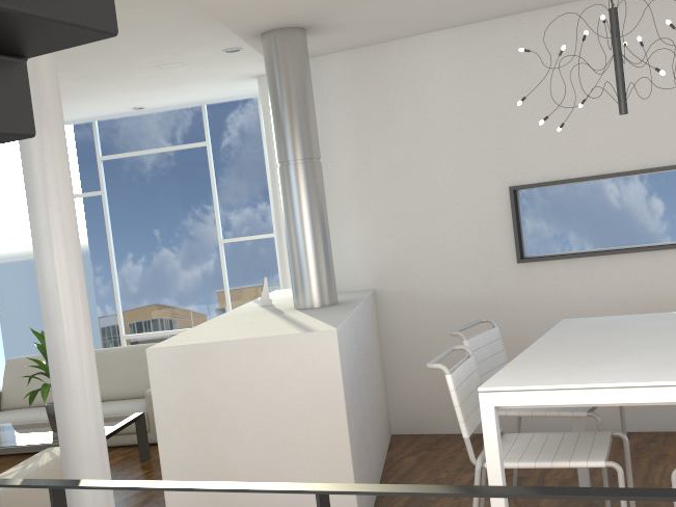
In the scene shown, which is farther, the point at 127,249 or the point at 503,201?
the point at 127,249

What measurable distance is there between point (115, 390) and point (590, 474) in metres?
3.37

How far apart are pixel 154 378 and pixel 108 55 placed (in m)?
2.66

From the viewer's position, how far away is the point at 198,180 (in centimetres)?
802

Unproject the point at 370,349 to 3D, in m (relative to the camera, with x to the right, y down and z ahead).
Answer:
(0.16, 0.48, 4.61)

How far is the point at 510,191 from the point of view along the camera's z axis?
4919 mm

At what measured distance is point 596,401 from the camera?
97.3 inches

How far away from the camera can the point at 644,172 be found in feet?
15.3

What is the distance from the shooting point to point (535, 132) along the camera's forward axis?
191 inches

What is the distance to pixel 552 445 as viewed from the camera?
298 cm

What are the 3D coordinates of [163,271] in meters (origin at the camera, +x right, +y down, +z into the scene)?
(-1.55, 0.16, 8.09)

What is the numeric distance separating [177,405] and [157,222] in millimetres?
4748

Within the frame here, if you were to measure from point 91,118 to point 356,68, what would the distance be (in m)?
3.52

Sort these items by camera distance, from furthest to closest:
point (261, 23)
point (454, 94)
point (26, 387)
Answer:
1. point (26, 387)
2. point (454, 94)
3. point (261, 23)

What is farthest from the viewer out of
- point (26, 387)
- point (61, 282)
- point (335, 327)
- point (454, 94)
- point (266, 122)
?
point (266, 122)

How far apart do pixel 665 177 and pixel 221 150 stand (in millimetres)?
4234

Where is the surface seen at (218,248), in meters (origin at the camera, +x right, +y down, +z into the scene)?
(-1.05, -0.04, 8.03)

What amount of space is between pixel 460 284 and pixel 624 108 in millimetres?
2086

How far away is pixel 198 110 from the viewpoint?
7994mm

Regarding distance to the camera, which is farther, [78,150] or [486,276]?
[78,150]

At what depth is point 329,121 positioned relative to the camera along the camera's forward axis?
17.4 ft

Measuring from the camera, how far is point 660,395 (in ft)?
7.90
